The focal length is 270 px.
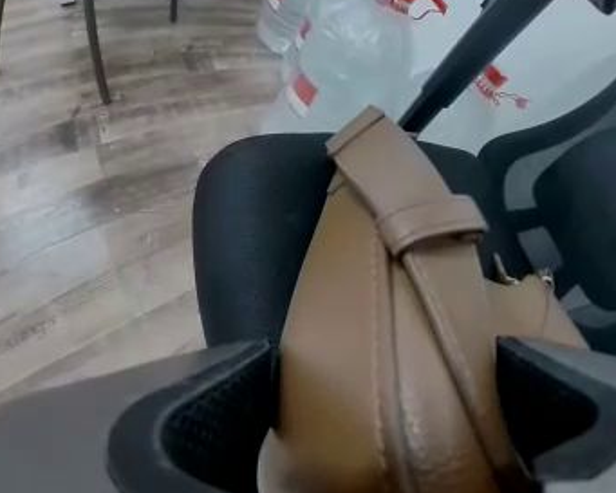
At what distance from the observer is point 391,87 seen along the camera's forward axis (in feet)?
1.689

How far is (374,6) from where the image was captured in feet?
1.301

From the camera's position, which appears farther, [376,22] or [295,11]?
[295,11]

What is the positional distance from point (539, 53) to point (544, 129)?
299mm

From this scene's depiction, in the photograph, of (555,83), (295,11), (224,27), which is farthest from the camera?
(224,27)

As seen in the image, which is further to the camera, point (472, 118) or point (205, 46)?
point (205, 46)

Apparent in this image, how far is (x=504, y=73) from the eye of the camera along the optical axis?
0.382m

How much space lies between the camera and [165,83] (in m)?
0.694

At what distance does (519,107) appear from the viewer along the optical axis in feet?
1.374

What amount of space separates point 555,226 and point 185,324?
2.376 ft

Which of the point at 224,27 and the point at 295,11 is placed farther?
the point at 224,27

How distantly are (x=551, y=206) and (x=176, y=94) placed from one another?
949mm

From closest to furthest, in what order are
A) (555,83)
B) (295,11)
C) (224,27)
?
(555,83) < (295,11) < (224,27)

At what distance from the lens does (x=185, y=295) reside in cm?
56.4

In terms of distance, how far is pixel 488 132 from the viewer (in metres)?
0.435

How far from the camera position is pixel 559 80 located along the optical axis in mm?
374

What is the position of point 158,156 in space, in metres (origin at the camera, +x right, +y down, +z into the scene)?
(-0.369, -0.202, 0.631)

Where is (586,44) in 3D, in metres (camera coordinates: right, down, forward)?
(0.612, -0.464, 0.299)

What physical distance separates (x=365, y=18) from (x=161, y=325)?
0.714 meters

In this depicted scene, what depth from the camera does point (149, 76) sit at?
0.681 metres

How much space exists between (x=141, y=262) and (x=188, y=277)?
0.099m

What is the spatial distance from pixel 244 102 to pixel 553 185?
83.5 cm

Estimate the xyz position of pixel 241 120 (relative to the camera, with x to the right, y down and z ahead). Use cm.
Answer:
(-20.6, -35.4, 75.2)
